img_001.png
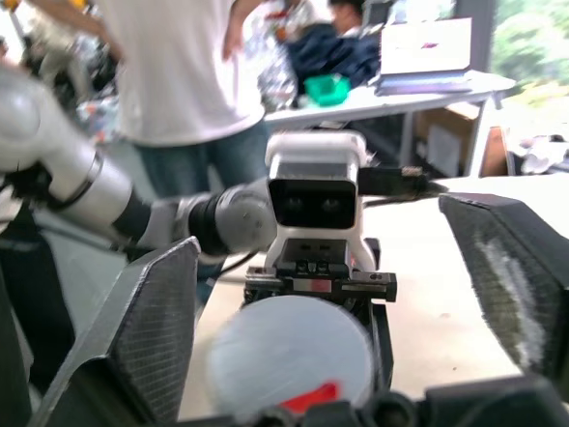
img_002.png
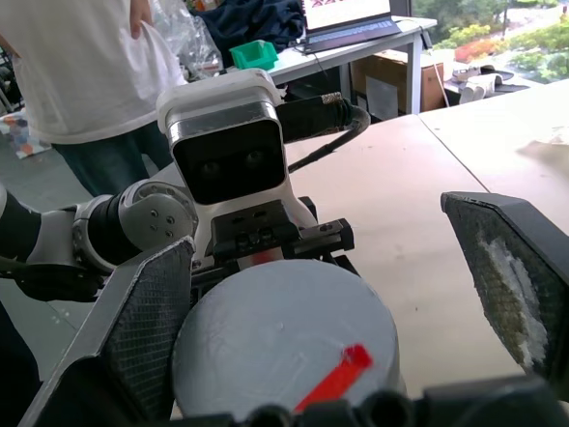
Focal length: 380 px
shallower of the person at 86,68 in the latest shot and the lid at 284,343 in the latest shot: lid
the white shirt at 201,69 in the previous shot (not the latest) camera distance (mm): 967
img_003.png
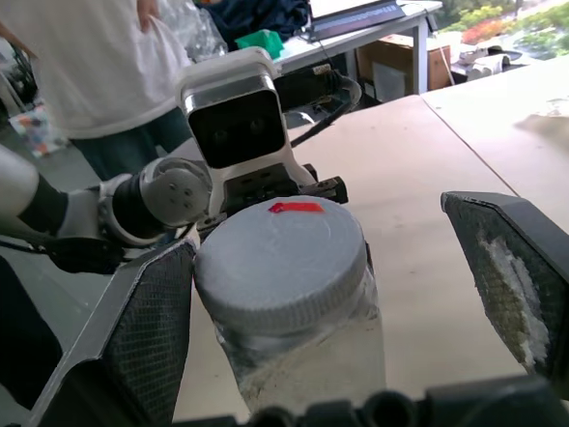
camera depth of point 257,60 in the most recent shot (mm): 177
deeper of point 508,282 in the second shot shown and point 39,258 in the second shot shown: point 39,258 in the second shot shown
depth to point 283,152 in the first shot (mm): 202
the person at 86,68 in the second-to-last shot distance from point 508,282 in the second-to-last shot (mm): 1024
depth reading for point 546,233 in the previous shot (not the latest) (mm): 68
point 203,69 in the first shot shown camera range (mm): 968
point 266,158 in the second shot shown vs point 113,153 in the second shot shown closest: point 266,158 in the second shot shown
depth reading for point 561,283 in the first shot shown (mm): 60
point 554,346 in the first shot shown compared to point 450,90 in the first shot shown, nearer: point 554,346 in the first shot shown
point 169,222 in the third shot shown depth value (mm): 305
